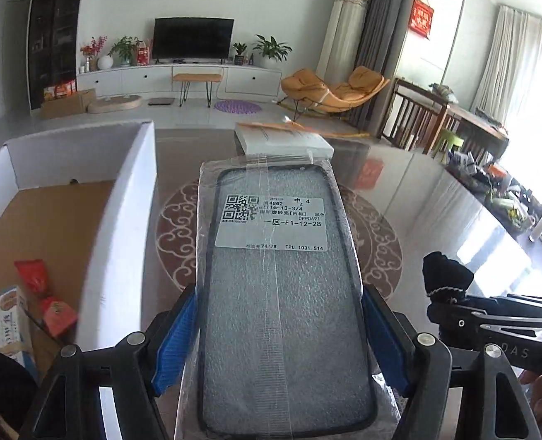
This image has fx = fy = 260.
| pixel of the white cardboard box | (119, 224) |
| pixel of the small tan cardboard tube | Not visible |
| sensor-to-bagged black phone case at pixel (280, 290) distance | 0.1 metres |
